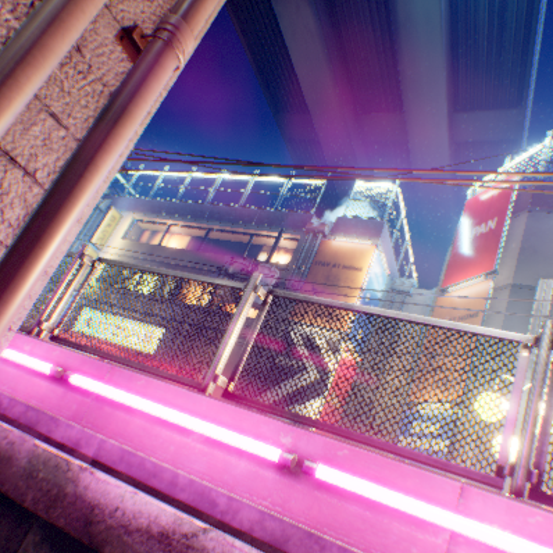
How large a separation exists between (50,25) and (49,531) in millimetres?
3041

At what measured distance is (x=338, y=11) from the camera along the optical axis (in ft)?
90.0

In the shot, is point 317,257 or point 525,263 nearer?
point 525,263

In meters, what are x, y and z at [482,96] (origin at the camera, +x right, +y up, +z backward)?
(12.72, 10.85, -28.26)

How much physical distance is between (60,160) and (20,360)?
230 cm

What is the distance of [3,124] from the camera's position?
214 cm

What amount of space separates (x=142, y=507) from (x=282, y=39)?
32.6 metres

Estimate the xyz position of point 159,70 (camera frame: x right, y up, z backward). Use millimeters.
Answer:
(-717, 1247, -2896)

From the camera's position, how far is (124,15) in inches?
121

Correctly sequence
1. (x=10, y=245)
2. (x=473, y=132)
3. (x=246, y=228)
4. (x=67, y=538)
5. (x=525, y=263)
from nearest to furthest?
(x=10, y=245)
(x=67, y=538)
(x=525, y=263)
(x=246, y=228)
(x=473, y=132)

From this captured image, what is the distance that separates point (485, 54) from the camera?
1034 inches

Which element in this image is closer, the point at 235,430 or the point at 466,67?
the point at 235,430

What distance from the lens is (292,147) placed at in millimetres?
39209

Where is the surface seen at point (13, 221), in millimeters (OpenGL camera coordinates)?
(-1477, 292, -2580)

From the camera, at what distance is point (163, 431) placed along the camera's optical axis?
3437 millimetres

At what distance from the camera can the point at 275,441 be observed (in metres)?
3.07

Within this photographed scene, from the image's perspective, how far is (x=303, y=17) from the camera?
26871 millimetres

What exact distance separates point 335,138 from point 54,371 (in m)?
32.4

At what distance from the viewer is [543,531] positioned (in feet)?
7.40

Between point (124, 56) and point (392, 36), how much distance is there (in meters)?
28.4

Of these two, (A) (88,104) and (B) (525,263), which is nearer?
(A) (88,104)

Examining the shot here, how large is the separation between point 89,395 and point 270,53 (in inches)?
1277

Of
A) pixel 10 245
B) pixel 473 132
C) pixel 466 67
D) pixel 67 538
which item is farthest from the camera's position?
pixel 473 132
